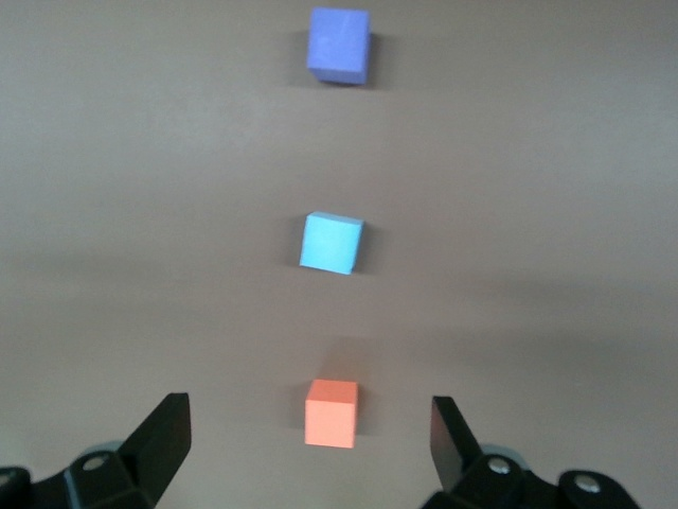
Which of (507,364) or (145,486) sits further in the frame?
(507,364)

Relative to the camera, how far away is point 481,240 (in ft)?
1.695

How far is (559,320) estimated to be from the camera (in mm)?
525

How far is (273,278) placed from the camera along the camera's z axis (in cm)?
55.5

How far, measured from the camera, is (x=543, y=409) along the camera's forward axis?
54.9cm

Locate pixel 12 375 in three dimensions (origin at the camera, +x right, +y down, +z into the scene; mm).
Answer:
(-507, 184, 625)

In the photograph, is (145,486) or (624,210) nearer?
(145,486)

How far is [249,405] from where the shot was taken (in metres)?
0.595

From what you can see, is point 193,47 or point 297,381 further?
point 297,381

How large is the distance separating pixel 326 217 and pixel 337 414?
0.249 metres

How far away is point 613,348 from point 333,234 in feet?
1.285

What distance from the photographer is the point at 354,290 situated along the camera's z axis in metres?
0.546

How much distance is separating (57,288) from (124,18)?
382 millimetres

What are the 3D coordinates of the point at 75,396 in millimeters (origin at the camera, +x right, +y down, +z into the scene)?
(-407, 214, 621)

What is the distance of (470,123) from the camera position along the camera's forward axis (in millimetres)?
492

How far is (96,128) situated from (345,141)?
0.333 meters

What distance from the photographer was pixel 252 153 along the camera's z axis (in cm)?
52.6
